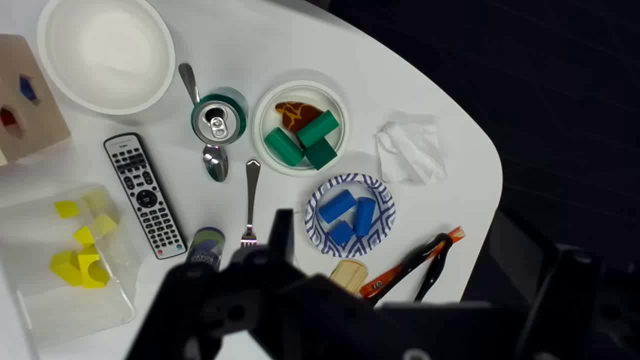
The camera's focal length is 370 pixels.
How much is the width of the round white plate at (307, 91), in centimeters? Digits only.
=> 15.2
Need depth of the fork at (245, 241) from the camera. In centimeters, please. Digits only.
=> 63.1
